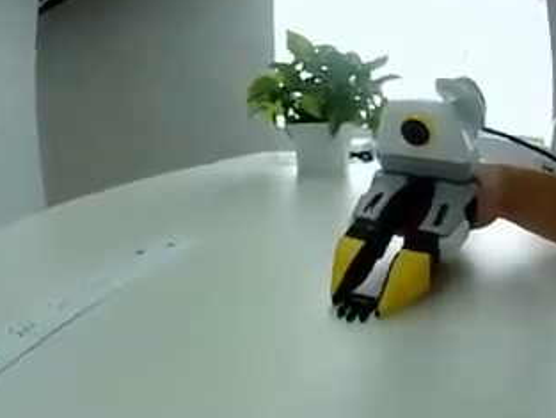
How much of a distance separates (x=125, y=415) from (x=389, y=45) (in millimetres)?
2444

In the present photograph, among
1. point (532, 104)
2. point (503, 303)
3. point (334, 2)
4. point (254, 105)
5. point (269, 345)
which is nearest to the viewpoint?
point (269, 345)

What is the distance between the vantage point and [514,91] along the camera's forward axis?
1.922m

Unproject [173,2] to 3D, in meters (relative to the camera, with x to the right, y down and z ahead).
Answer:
(-0.738, -1.522, 2.361)

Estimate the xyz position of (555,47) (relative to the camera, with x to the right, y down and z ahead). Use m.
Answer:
(1.627, -1.125, 1.713)

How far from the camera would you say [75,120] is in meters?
2.699

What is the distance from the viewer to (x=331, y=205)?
0.564 m

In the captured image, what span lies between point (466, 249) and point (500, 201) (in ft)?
0.214

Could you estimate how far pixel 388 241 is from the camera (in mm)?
284

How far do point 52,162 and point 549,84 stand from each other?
3.650 metres

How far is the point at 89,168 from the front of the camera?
2747 mm

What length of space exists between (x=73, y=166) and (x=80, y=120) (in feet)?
1.250

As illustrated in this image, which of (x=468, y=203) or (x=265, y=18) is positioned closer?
(x=468, y=203)

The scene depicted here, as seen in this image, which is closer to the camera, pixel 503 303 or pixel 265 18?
pixel 503 303

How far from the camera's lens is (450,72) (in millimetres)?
2059

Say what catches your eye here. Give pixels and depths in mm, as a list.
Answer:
- long white power strip (54, 315): 255 mm
- potted plant (320, 91): 834 mm

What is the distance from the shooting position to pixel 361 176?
86.6cm

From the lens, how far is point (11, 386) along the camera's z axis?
16.5 centimetres
